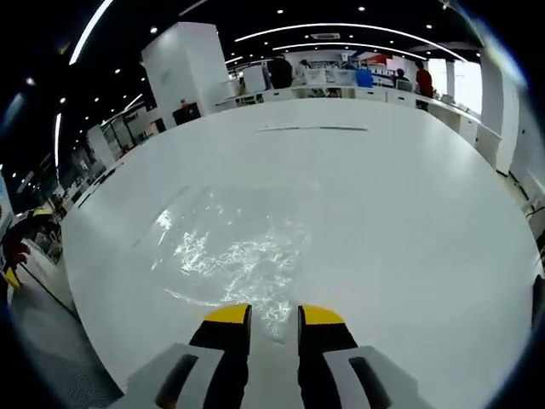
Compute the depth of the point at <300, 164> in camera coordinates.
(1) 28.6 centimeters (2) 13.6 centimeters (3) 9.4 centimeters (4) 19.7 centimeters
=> 1
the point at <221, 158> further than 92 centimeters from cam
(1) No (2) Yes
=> 1
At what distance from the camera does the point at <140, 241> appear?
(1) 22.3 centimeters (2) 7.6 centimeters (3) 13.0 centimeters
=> 1
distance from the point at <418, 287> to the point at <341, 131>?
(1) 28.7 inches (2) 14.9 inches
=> 2
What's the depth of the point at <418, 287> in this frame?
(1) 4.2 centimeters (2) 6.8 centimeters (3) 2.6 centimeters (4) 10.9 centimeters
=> 4
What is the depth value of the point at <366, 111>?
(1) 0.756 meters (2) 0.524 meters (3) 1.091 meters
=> 2
